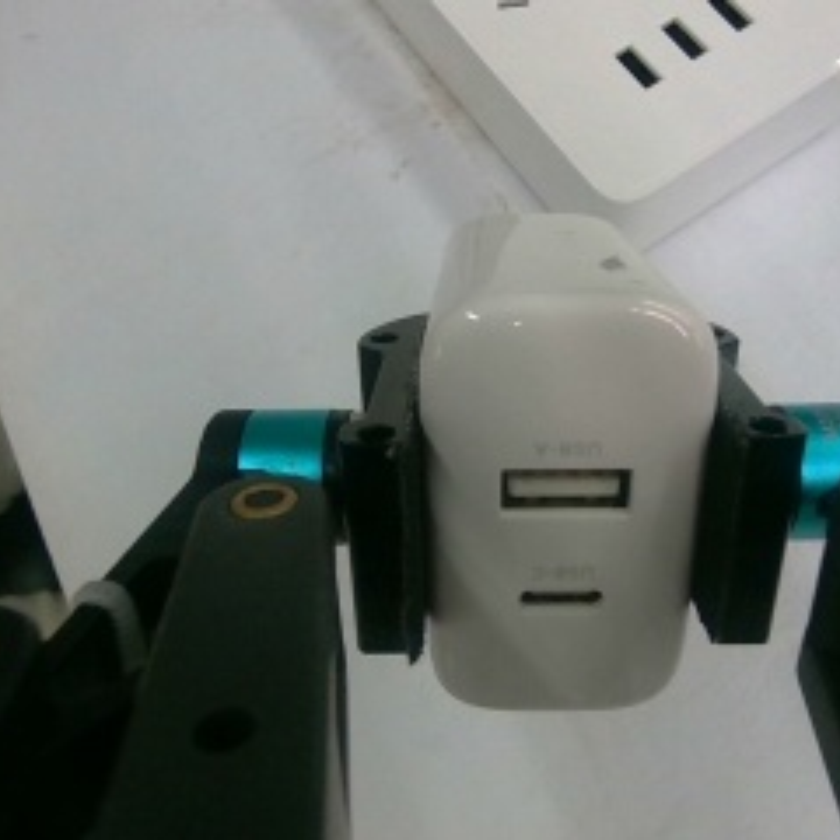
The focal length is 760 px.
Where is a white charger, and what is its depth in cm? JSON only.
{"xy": [568, 348], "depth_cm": 8.3}
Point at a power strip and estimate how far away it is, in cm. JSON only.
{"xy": [642, 99], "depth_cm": 17.8}
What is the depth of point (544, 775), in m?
0.165
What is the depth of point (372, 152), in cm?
21.3
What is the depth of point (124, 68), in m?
0.226
